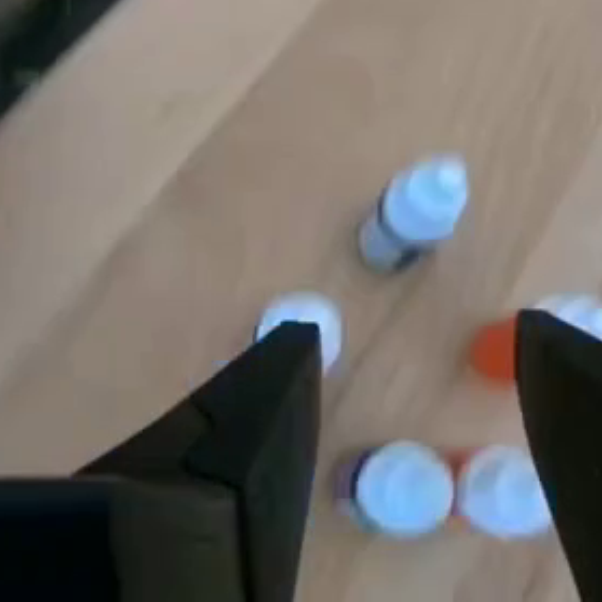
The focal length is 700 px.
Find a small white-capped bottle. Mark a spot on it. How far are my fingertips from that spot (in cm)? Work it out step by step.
Where the fingertips would meet: at (421, 337), depth ≈ 10.9 cm
Small white-capped bottle: at (423, 201), depth ≈ 15.6 cm
Forward = object depth − fingertip depth = 15.6 − 10.9 = 4.7 cm
Right of the fingertips ≈ 0.5 cm
Down from the fingertips ≈ -2.2 cm
Total distance = √(forward² + right² + down²) = √(4.7² + 0.5² + (-2.2)²) = 5.2 cm
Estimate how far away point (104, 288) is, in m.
0.171
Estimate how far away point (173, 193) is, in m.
0.182
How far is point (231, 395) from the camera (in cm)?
7.5
